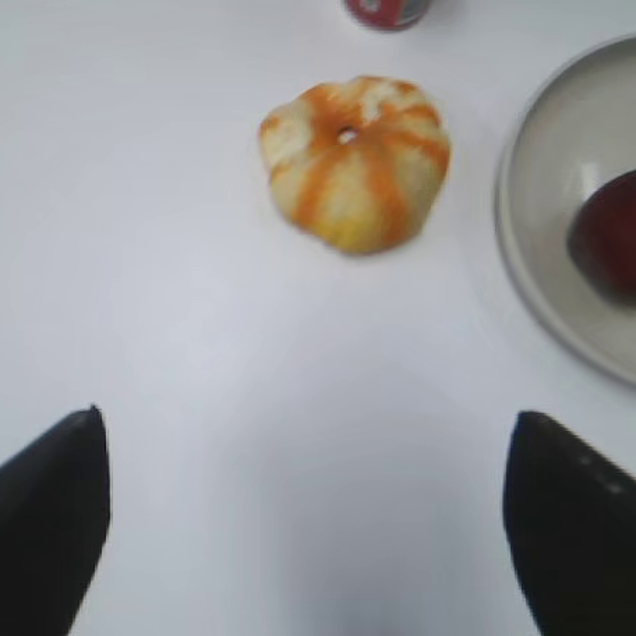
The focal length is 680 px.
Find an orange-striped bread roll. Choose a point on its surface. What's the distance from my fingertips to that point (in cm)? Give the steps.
Where the fingertips would meet: pixel (304, 459), depth ≈ 12.0 cm
Orange-striped bread roll: pixel (354, 154), depth ≈ 35.0 cm
Forward = object depth - fingertip depth = 35.0 - 12.0 = 23.0 cm
Right of the fingertips ≈ 3.0 cm
Down from the fingertips ≈ -9.5 cm
Straight-line distance = √(forward² + right² + down²) = √(23.0² + 3.0² + (-9.5)²) = 25.1 cm
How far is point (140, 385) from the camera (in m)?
0.365
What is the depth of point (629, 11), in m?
0.418
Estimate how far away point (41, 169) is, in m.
0.390
